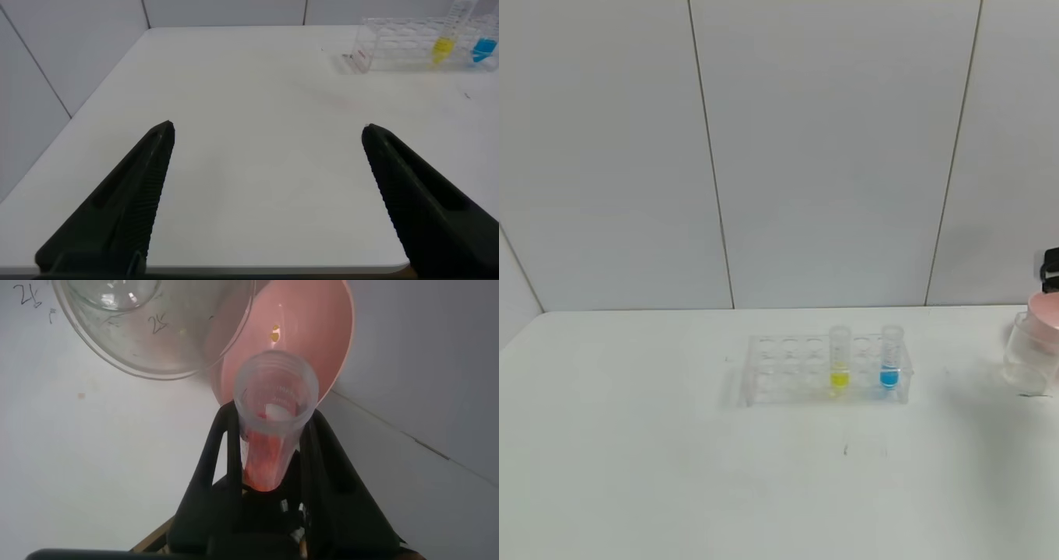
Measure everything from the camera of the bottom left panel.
Question: Which is closer to the camera if you compare the spot at (471, 516) and the pink bowl at (313, 334)?
Answer: The pink bowl at (313, 334)

Question: Find the distance between the spot at (25, 431) and the camera. Measure in centimetres.
Answer: 18.9 cm

Question: Estimate the distance between the camera and the spot at (184, 437). Measure in centimetres.
Answer: 28.8 cm

Question: The spot at (398, 416) or the spot at (143, 323), which one's closer?
Answer: The spot at (143, 323)

